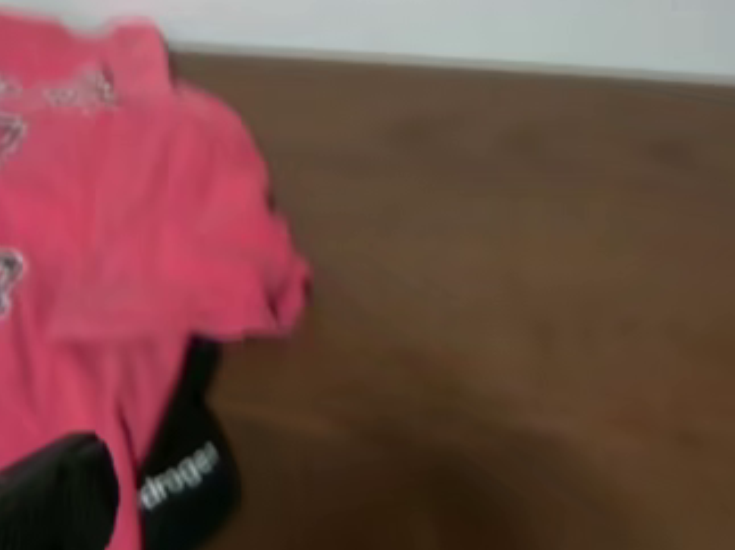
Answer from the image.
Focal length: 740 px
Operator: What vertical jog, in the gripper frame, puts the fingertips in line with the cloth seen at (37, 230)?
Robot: Down by 11.9 centimetres.
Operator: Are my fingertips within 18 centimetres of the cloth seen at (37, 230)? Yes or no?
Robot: No.
